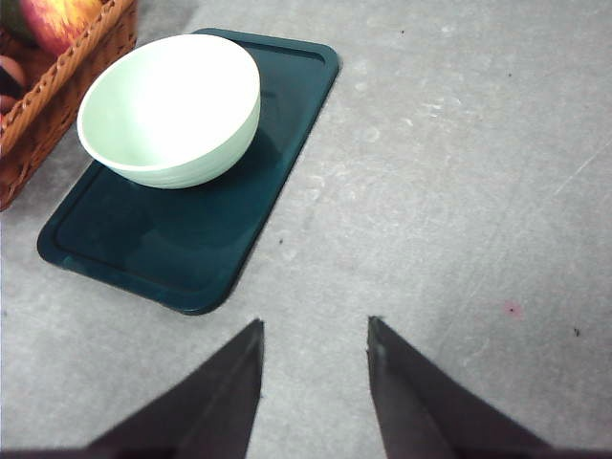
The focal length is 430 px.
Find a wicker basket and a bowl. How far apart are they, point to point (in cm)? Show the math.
Wicker basket: at (43, 115), depth ≈ 35.8 cm
Bowl: at (168, 117), depth ≈ 35.9 cm
Offset in the image plane ≈ 10.2 cm
Depth offset = 35.9 - 35.8 = 0.1 cm
Straight-line distance = √(offset in the image plane² + depth offset²) = √(10.2² + 0.1²) = 10.2 cm
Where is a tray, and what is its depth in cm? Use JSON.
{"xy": [173, 248], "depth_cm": 31.7}
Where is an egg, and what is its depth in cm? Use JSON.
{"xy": [13, 81], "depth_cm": 38.1}
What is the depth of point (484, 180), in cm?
31.8
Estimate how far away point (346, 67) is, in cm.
39.4
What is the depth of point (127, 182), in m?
0.356
